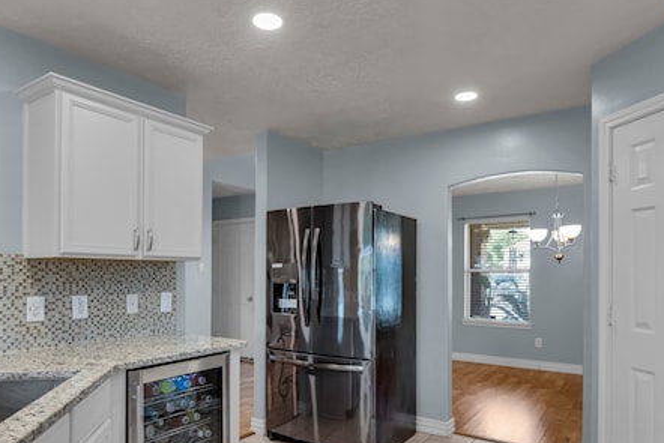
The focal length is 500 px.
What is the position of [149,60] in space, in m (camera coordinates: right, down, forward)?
(-0.99, -0.87, 2.68)

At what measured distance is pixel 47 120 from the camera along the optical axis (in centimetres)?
221

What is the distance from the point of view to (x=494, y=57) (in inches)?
107

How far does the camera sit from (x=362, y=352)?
342 centimetres

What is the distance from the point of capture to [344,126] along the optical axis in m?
3.99

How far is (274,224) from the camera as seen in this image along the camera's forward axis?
12.7 feet

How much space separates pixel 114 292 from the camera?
2.70 m

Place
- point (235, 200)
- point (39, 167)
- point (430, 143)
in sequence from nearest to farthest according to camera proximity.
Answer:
point (39, 167) < point (430, 143) < point (235, 200)

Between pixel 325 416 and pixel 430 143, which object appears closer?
pixel 325 416

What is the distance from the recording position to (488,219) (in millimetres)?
7077

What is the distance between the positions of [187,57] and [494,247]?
18.2 feet

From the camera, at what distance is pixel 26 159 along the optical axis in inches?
90.9

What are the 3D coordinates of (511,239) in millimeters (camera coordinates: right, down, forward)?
(2494, 252, 6980)

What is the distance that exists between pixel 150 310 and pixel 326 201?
7.22 ft

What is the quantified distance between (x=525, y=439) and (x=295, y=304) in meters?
2.08

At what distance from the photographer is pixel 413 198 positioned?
427 centimetres

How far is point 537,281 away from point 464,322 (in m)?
1.16

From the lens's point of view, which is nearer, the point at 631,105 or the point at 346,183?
the point at 631,105

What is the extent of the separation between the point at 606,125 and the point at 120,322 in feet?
9.30

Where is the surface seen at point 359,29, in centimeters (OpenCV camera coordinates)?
(13, -91, 237)

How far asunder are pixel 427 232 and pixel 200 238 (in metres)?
2.05

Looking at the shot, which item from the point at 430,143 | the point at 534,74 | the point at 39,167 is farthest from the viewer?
the point at 430,143

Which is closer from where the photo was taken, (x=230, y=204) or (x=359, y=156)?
(x=359, y=156)
